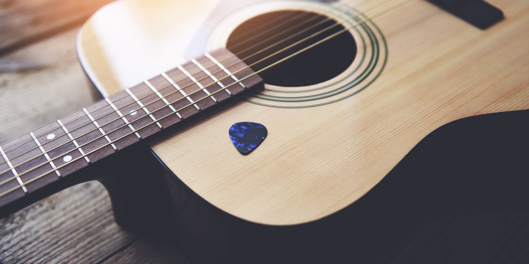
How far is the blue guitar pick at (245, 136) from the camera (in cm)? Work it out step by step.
Endpoints: (228, 133), (267, 133)
True span ~ 2.6 cm
Span in the image = 267 - 228 = 39 px
Focal length ~ 780 px
Distance from the camera = focal length * true span / span in the image = 780 * 2.6 / 39 = 52.0 cm
